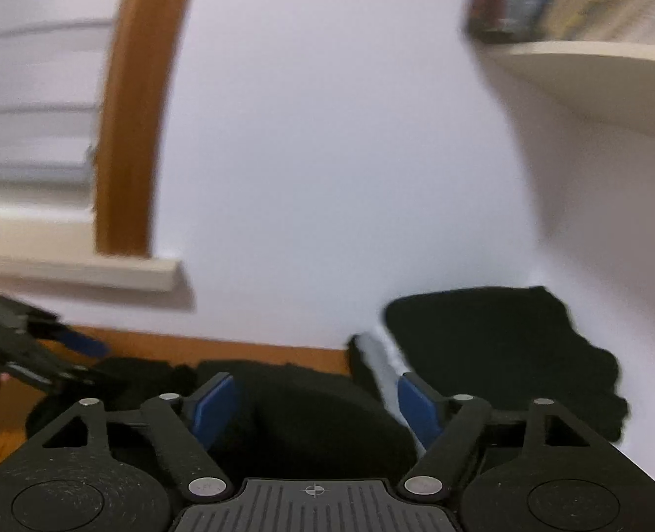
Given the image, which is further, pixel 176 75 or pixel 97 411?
pixel 176 75

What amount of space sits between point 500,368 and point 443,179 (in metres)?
0.276

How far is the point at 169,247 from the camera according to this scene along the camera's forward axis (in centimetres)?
42.1

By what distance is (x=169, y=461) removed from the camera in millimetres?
57

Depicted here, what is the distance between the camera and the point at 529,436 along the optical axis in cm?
6.5

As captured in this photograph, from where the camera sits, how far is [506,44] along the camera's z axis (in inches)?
15.00

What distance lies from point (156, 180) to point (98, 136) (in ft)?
0.311

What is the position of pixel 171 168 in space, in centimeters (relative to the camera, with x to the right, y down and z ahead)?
(-18.4, -12.0, 39.2)

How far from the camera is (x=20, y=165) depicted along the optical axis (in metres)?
0.379

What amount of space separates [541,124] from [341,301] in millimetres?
437

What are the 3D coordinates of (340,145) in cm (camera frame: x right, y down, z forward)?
(1.6, -15.1, 43.7)

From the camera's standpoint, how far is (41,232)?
35.3 centimetres

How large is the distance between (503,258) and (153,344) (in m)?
0.540

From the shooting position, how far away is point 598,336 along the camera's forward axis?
0.432 m

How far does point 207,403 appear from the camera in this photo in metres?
0.091

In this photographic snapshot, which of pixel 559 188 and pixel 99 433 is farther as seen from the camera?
pixel 559 188

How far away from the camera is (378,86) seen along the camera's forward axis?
421mm

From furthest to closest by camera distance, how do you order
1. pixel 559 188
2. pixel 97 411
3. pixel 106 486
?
pixel 559 188, pixel 97 411, pixel 106 486

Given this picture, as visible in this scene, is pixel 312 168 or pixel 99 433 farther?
pixel 312 168

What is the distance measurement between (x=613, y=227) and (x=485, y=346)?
0.321 metres

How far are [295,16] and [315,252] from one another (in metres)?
0.312

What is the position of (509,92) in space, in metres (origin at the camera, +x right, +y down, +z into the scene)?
(0.274, -0.269, 0.455)

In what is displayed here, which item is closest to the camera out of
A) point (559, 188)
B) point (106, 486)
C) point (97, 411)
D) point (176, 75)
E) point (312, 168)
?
point (106, 486)
